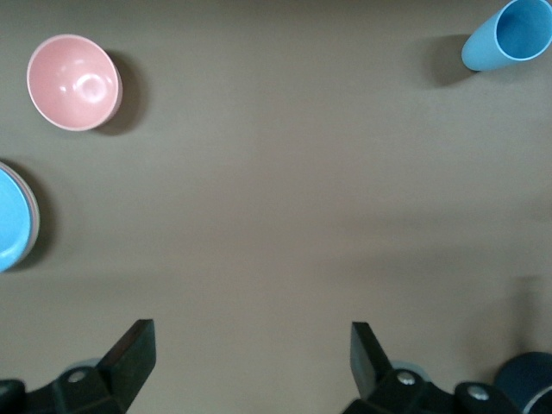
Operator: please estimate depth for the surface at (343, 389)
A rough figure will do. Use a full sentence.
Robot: The surface at (343, 389) lies at roughly 0.62 m from the camera.
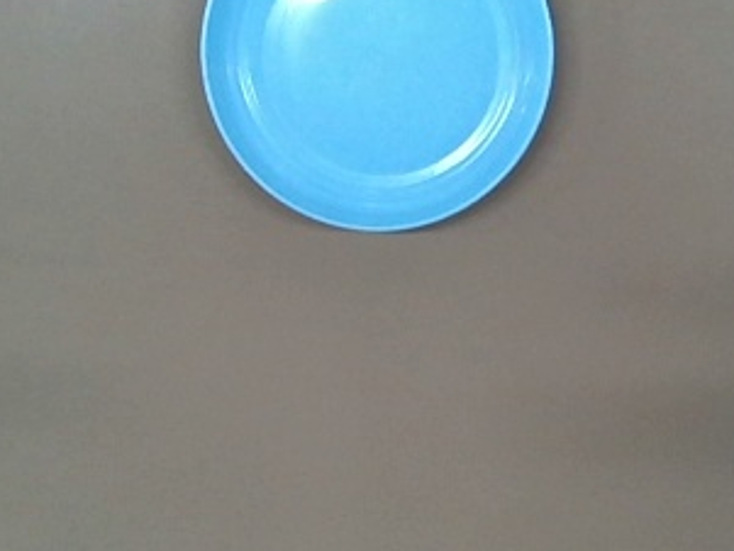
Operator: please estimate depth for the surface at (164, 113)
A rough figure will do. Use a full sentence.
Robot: The surface at (164, 113) lies at roughly 0.57 m from the camera.
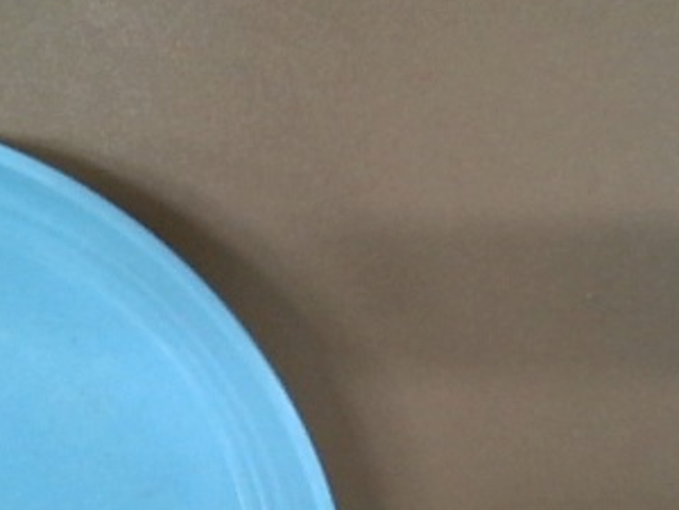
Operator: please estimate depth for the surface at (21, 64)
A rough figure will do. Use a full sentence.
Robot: The surface at (21, 64) lies at roughly 0.18 m from the camera.
